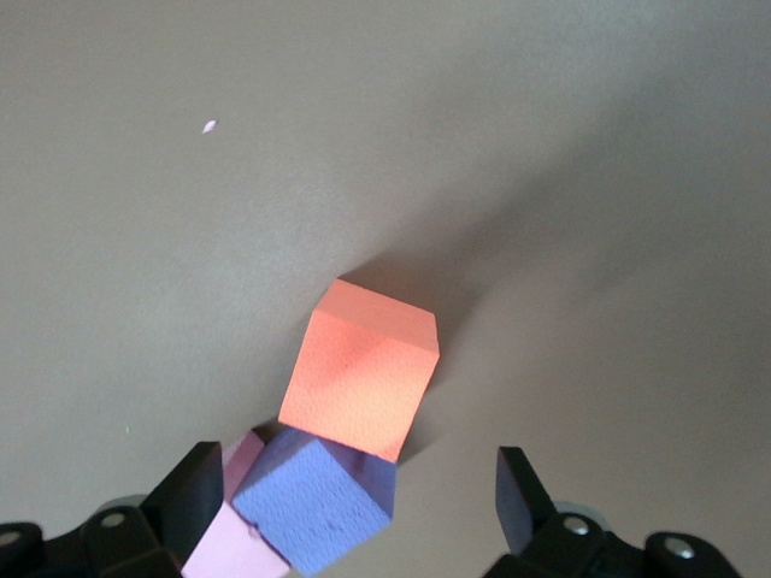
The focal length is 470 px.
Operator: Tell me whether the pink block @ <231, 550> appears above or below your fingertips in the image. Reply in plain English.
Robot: In the image, the pink block @ <231, 550> is below the fingertips.
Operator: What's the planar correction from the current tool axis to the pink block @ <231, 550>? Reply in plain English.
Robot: Shift 2.8 inches to the left and 3.1 inches down.
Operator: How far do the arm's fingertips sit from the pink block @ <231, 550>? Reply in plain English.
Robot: I'd put it at 5.1 inches.
